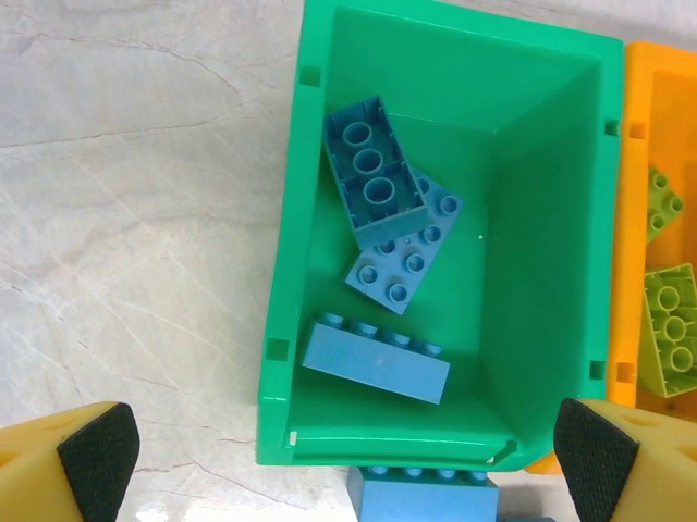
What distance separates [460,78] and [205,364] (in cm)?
17.4

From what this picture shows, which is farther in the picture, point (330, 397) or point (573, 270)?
point (330, 397)

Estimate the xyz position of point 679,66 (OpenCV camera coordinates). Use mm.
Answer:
(128, -75, 161)

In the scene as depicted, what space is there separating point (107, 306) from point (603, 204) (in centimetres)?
21.5

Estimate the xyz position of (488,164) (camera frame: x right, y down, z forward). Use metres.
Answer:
(0.079, -0.053, 0.230)

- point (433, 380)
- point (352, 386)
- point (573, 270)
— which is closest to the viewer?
point (573, 270)

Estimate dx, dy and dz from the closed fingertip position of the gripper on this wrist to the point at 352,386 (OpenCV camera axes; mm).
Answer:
(4, 26, 119)

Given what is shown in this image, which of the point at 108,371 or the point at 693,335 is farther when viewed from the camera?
the point at 693,335

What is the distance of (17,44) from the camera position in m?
0.20

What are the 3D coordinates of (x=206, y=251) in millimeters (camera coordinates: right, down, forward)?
(-66, -5, 208)

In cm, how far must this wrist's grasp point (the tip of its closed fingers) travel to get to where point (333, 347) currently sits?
8.9

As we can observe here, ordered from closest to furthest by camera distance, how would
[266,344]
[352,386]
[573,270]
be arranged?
[266,344] → [573,270] → [352,386]

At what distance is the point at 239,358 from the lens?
20.8 centimetres

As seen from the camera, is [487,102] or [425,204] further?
[487,102]

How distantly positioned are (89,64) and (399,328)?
19.9 centimetres

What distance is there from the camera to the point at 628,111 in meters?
0.16

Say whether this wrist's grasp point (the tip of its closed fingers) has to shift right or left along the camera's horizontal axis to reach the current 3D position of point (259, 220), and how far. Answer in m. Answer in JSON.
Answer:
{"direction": "left", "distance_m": 0.042}

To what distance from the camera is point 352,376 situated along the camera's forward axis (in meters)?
0.18

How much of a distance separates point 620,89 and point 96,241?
0.756 ft

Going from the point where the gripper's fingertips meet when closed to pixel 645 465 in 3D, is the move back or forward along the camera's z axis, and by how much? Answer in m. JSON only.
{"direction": "back", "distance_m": 0.026}

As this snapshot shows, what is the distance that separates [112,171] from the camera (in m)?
0.20

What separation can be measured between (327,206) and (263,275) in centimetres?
4.7

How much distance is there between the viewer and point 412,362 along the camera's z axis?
18.6 centimetres

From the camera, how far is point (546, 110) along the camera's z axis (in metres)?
0.19

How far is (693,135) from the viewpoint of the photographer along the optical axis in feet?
0.70

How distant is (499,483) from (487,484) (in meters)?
0.04

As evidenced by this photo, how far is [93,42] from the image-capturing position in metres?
0.20
